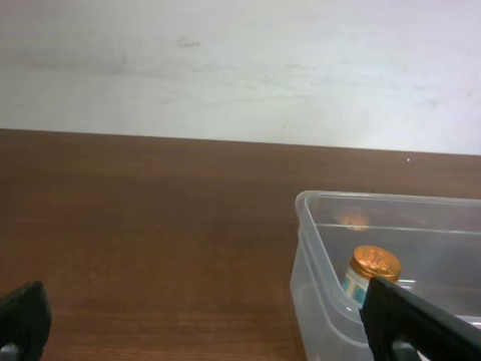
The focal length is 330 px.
Does the small jar appear on the right-hand side relative to the gripper? (Y/N) Y
The small jar — how far ahead of the fingertips along the approach axis? Round it. Answer in a sentence. Projected onto the approach axis, the distance from the fingertips to the small jar comes to 6 in.
